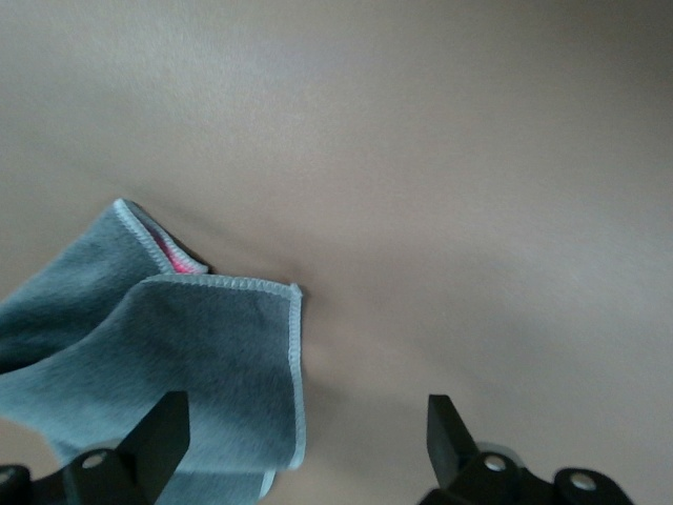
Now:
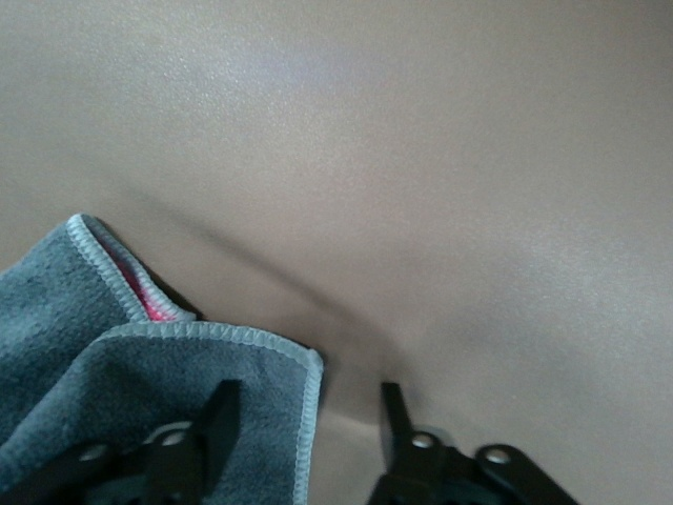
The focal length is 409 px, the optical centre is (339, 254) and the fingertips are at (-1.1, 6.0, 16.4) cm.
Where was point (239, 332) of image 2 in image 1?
[236, 282]
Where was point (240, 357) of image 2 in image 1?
[239, 299]
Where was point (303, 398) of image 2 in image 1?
[288, 320]
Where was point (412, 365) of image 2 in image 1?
[367, 295]
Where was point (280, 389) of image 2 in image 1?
[271, 321]
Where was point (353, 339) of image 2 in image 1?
[324, 280]
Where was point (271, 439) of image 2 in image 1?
[268, 351]
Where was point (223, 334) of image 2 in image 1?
[225, 283]
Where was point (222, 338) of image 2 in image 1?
[225, 286]
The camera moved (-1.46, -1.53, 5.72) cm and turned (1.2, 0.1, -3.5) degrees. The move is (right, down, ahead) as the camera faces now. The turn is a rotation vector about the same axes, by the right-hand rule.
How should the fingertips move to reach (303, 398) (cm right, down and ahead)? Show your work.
In image 1: (288, 320)
Lens distortion: small
Corrected for the turn = (288, 320) rotated by (-1.2, -0.1, 3.5) degrees = (283, 326)
Parallax in y = 326 - 398 = -72 px
Pixels from centre = 326 - 254 = 72 px
Depth = (focal length × move down - pixels from centre × move ahead) / parallax = (409 × (-1.53) - 72 × 5.72) / (-72) = (-625.77 - 411.84) / (-72) = -1037.61 / (-72) = 14.4 cm
Right of the camera = (x - centre x) × depth / focal length = (303 - 339) × 14.4 / 409 = -1.3 cm
Down from the camera = (y - centre y) × depth / focal length = (398 - 254) × 14.4 / 409 = 5.1 cm
From the fingertips = (right, down, depth) - fingertips = (-1.3, 5.1, 14.4) - (-1.1, 6.0, 16.4) = (-0.2, -0.9, -2.0) cm
Would closing now pinch that exact spot? maybe
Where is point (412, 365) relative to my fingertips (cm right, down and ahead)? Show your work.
In image 1: (367, 295)
Lens distortion: small
Corrected for the turn = (367, 295) rotated by (-1.2, -0.1, 3.5) degrees = (364, 305)
Parallax in y = 305 - 365 = -60 px
Pixels from centre = 305 - 254 = 51 px
Depth = (focal length × move down - pixels from centre × move ahead) / parallax = (409 × (-1.53) - 51 × 5.72) / (-60) = (-625.77 - 291.72) / (-60) = -917.49 / (-60) = 15.3 cm
Right of the camera = (x - centre x) × depth / focal length = (412 - 339) × 15.3 / 409 = 2.7 cm
Down from the camera = (y - centre y) × depth / focal length = (365 - 254) × 15.3 / 409 = 4.2 cm
From the fingertips = (right, down, depth) - fingertips = (2.7, 4.2, 15.3) - (-1.1, 6.0, 16.4) = (3.8, -1.8, -1.1) cm
Would closing now pinch that exact spot? no
